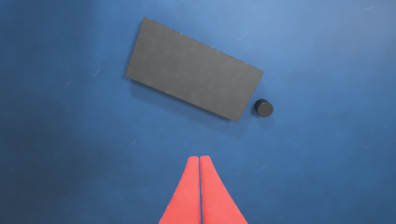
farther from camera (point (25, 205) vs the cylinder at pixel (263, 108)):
point (25, 205)
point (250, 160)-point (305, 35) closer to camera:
point (305, 35)
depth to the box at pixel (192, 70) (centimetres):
38
